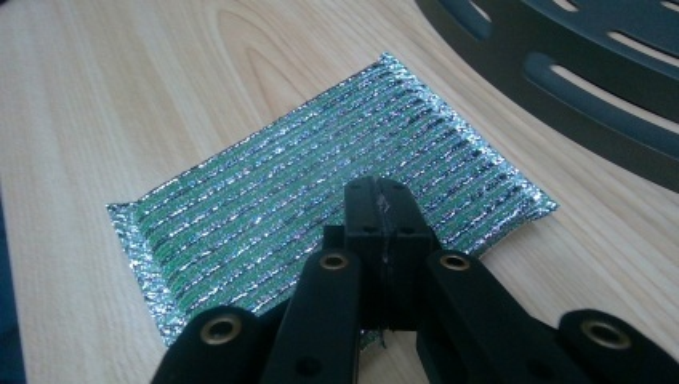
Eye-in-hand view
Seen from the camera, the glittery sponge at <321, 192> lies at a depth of 4.7 inches.
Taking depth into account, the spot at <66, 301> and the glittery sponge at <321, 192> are 3.8 inches apart.
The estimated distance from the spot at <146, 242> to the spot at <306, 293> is 3.7 inches.
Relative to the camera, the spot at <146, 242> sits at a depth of 5.1 inches.
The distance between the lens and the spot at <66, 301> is 4.8 inches.
